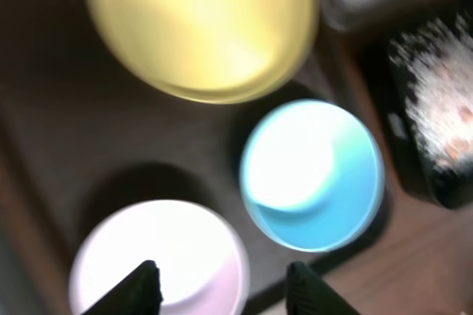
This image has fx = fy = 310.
Which direction and how far sideways to align the fingertips with the light blue bowl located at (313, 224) (mm)? A rough figure will do. Format: JSON Positive means right. Answer: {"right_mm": 85}
Can you confirm the black tray located at (449, 189) lies to the right of the end effector? Format: JSON Answer: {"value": true}
What distance along the pointing axis separates the jaws from the light blue bowl (mm)? A rough figure will do. Format: JSON Answer: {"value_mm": 152}
Project the fingertip-to-black tray located at (449, 189) vector onto the approach axis: how long is it (mm)? A rough figure will do. Format: JSON Answer: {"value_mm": 212}
